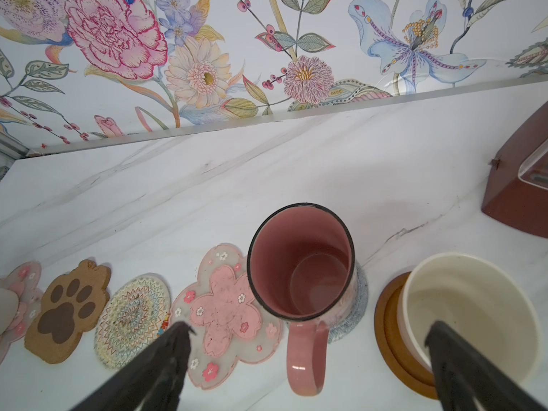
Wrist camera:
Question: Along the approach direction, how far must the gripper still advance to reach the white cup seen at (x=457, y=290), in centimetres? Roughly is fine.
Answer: 10 centimetres

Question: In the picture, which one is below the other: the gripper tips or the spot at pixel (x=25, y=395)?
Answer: the spot at pixel (x=25, y=395)

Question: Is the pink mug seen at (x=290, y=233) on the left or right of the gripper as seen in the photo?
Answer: left

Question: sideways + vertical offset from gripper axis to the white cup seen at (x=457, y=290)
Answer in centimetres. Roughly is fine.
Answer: right 14 centimetres and down 8 centimetres

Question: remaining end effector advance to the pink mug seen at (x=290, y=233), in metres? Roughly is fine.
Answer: 0.14 metres

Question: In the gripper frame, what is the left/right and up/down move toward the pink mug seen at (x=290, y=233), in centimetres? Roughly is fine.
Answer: left 1 centimetre and down 5 centimetres

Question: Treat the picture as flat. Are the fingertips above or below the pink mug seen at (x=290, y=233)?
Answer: below

